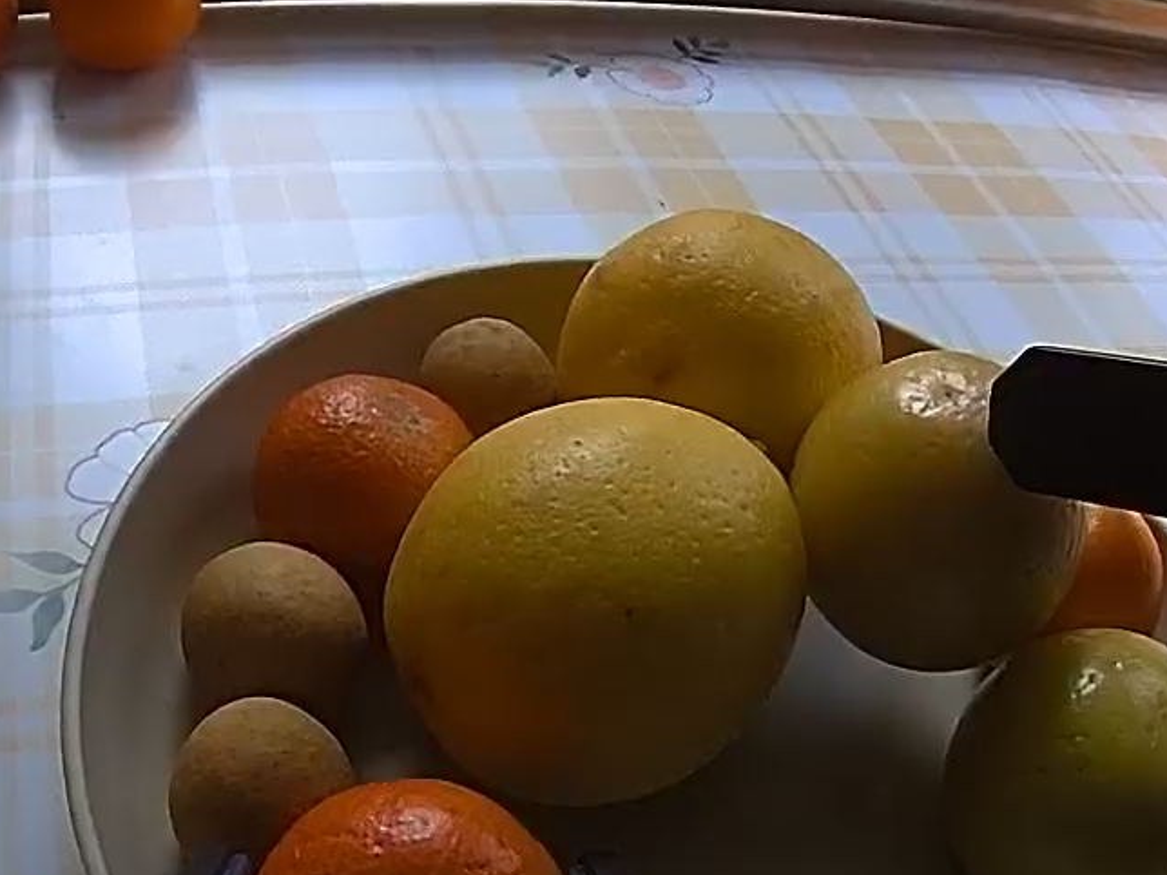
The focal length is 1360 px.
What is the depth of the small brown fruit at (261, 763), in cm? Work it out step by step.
True size ~ 2.4 cm
Edges: (174, 834), (315, 720)
Size in the image = sqrt((315 - 174)**2 + (834 - 720)**2) = 181 px
Distance from the camera = focal length * true size / size in the image = 1360 * 2.4 / 181 = 18.0 cm
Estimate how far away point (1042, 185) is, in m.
0.358
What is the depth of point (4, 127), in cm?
31.8
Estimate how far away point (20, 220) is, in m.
0.294
